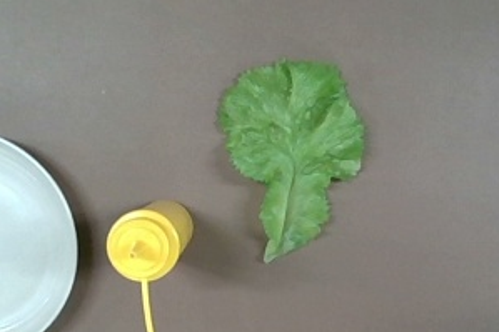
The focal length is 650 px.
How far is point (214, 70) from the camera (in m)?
0.543
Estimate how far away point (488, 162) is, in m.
0.557
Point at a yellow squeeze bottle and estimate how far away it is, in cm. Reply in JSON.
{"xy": [149, 239], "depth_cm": 40.9}
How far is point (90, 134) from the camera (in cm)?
54.7
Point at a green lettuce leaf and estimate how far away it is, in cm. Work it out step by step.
Pixel: (292, 127)
Edge pixels: (271, 65), (324, 224)
Size in the image = √((324 - 271)² + (224 - 65)²) = 168 px
True size ≈ 14.0 cm
Depth = focal length × true size / size in the image = 650 × 14.0 / 168 = 54.2 cm
